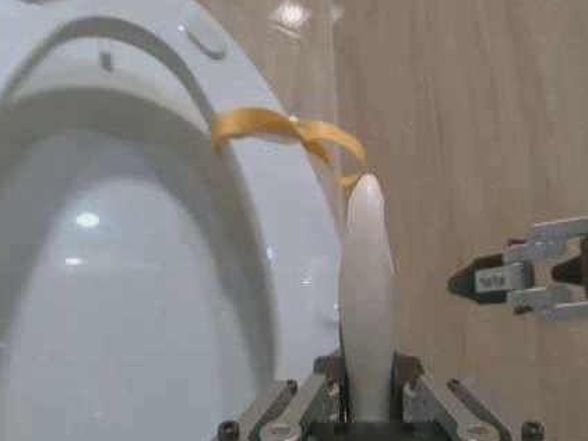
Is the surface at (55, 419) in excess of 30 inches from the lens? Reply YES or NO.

NO.

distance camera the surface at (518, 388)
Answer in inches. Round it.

24

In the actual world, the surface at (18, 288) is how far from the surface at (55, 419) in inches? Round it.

3

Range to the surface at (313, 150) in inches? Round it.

17

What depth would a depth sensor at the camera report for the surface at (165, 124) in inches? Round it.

17

